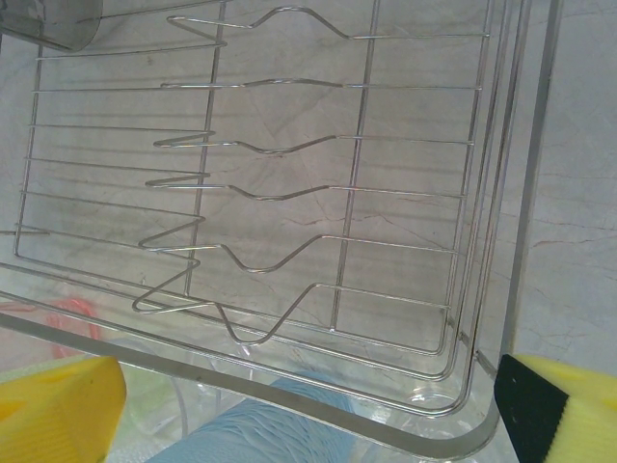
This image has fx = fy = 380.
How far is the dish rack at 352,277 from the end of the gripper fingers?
164 mm
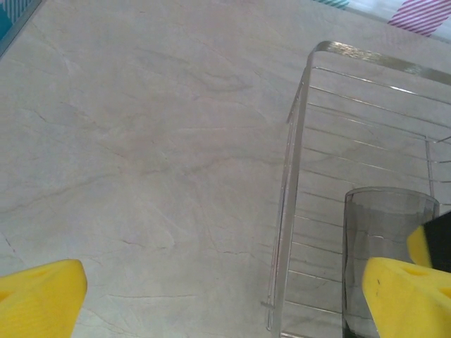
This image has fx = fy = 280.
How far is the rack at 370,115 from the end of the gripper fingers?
413 mm
